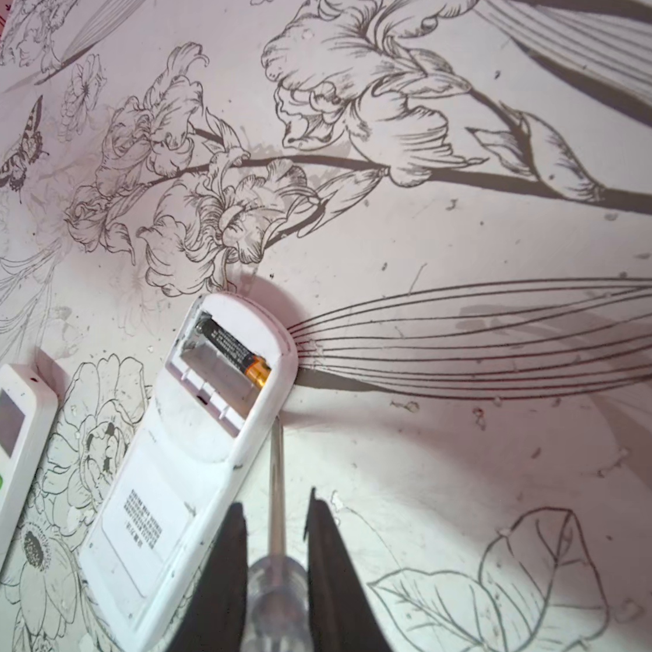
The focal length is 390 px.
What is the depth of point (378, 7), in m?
0.170
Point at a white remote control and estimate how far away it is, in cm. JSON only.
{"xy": [225, 381], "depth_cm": 16.2}
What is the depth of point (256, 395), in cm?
15.5
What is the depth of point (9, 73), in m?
0.379
